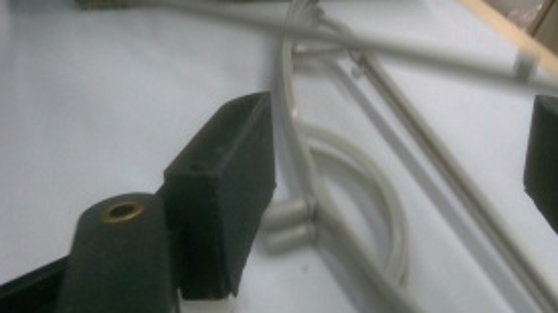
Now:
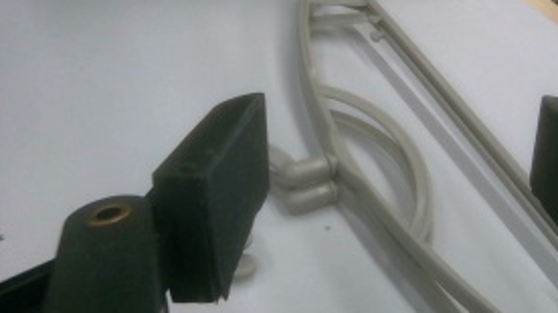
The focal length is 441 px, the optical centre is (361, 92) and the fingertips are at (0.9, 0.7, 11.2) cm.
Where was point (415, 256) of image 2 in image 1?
[388, 298]
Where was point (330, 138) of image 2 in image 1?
[309, 177]
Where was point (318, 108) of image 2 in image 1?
[298, 145]
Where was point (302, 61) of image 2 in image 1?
[284, 95]
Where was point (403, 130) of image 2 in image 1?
[380, 168]
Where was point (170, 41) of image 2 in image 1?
[152, 74]
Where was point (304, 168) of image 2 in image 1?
[283, 209]
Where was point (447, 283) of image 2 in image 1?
out of view
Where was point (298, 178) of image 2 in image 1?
[277, 219]
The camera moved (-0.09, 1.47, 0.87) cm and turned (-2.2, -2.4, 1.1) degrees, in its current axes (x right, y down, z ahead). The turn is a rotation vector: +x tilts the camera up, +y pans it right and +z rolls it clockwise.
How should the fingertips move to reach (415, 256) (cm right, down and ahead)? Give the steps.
Same point in image 1: (388, 298)
Lens distortion: small
Corrected for the turn = (388, 298) rotated by (2.2, 2.4, -1.1) degrees = (410, 278)
Parallax in y = 278 - 256 = 22 px
Pixels from centre = 278 - 92 = 186 px
Depth = (focal length * move down - pixels from centre * move ahead) / parallax = (441 * 1.47 - 186 * 0.87) / 22 = (648.27 - 161.82) / 22 = 486.45 / 22 = 22.1 cm
Right of the camera = (x - centre x) * depth / focal length = (415 - 361) * 22.1 / 441 = 2.7 cm
Down from the camera = (y - centre y) * depth / focal length = (256 - 92) * 22.1 / 441 = 8.2 cm
From the fingertips = (right, down, depth) - fingertips = (2.7, 8.2, 22.1) - (0.9, 0.7, 11.2) = (1.8, 7.5, 10.9) cm
Between the fingers? no
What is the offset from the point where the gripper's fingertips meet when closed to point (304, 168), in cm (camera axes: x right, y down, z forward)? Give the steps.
Same point in image 1: (283, 209)
Lens distortion: small
Corrected for the turn = (283, 209) rotated by (2.2, 2.4, -1.1) degrees = (305, 192)
Parallax in y = 192 - 168 = 24 px
Pixels from centre = 192 - 92 = 100 px
Depth = (focal length * move down - pixels from centre * move ahead) / parallax = (441 * 1.47 - 100 * 0.87) / 24 = (648.27 - 87) / 24 = 561.27 / 24 = 23.4 cm
Right of the camera = (x - centre x) * depth / focal length = (304 - 361) * 23.4 / 441 = -3.0 cm
Down from the camera = (y - centre y) * depth / focal length = (168 - 92) * 23.4 / 441 = 4.0 cm
From the fingertips = (right, down, depth) - fingertips = (-3.0, 4.0, 23.4) - (0.9, 0.7, 11.2) = (-3.9, 3.3, 12.2) cm
Between the fingers? no
